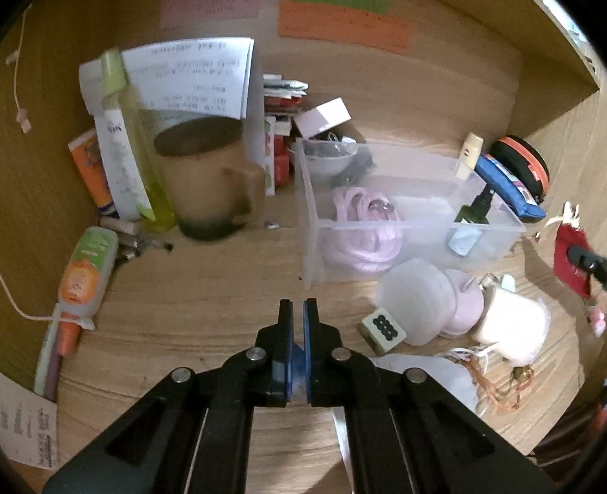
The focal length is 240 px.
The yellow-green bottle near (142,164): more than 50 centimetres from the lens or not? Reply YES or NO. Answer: NO.
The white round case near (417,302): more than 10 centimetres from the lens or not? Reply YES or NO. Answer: YES.
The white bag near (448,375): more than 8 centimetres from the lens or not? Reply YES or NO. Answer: YES.
